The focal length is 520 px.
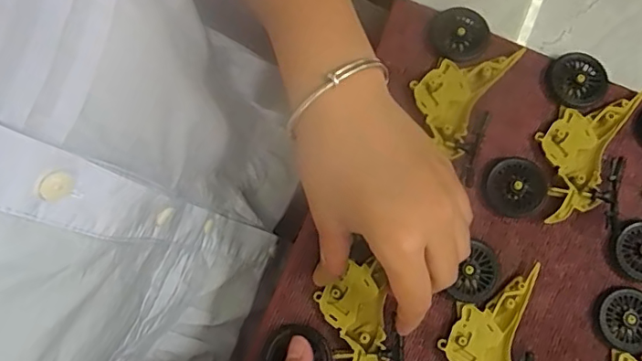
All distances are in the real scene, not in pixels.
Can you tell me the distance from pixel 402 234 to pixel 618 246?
16.5 cm

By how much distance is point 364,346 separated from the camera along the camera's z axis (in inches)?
11.56

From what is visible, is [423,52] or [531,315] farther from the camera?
[423,52]

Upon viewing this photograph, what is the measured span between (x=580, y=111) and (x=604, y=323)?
132 millimetres

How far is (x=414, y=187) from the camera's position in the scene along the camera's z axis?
234 mm

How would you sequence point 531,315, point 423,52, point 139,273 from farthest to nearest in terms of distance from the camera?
point 423,52, point 531,315, point 139,273

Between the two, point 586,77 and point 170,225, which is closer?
point 170,225

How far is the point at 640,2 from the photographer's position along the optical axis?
13.69 inches

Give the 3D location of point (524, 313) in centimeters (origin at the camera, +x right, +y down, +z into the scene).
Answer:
(12.3, 8.0, 30.1)

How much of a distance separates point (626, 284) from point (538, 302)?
0.06m

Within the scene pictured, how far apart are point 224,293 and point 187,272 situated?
4.3 centimetres

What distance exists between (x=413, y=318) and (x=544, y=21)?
0.749 feet

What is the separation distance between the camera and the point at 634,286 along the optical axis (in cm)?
29.8

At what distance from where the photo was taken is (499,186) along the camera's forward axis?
31.3 cm

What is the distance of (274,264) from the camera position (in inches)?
16.01

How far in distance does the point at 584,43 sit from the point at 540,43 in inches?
1.22

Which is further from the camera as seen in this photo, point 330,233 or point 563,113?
point 563,113

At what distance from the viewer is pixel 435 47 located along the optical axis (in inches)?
13.27

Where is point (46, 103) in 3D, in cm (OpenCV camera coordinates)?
(-9.1, -2.5, 18.4)

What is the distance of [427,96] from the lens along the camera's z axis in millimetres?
327

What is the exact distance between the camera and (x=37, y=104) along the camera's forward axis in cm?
18.2

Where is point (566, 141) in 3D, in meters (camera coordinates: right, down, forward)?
(0.155, -0.025, 0.316)

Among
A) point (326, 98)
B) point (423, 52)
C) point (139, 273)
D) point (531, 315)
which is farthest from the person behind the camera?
point (423, 52)
